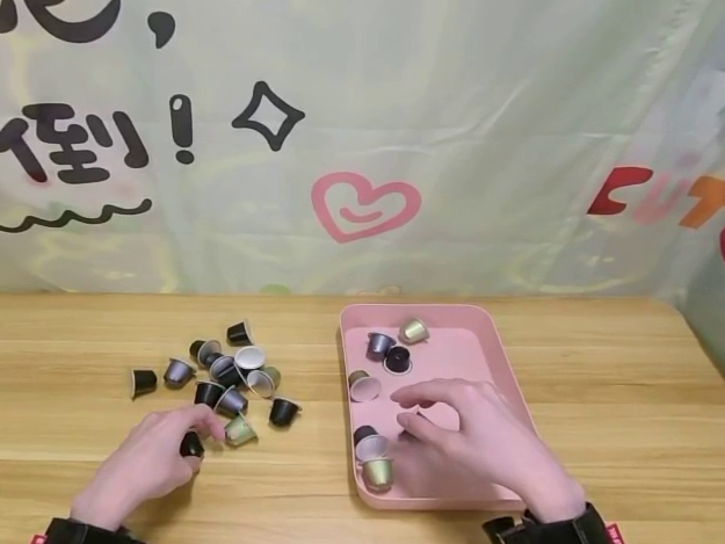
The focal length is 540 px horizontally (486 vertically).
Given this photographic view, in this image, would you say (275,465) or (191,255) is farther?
(191,255)

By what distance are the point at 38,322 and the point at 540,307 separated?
68.1cm

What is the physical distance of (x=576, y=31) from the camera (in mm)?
489

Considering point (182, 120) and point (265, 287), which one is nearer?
point (182, 120)

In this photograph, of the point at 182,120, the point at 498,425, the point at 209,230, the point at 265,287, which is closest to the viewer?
the point at 498,425

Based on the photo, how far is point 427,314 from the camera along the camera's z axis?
0.712m

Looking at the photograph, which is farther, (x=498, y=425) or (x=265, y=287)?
(x=265, y=287)

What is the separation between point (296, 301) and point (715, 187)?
0.519 meters

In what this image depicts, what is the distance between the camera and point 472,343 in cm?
69.6

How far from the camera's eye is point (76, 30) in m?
0.438

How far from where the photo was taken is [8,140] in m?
0.520

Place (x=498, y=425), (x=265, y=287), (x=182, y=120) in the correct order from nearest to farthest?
(x=498, y=425)
(x=182, y=120)
(x=265, y=287)

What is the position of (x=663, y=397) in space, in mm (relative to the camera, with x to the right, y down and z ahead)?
(343, 160, 671)

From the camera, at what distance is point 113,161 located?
1.797ft

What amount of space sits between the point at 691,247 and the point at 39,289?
2.824 feet

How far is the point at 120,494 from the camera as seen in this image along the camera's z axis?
40.1cm

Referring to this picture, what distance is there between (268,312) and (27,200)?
33.0cm

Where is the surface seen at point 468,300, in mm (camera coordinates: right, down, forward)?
(148, 44, 792)

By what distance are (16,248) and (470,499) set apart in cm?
61.5

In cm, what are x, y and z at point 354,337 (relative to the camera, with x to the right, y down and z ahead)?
(-1.1, 9.0, 68.3)

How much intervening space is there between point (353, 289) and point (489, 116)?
12.64 inches

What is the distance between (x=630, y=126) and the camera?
1.913 feet

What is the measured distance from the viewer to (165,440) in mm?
442
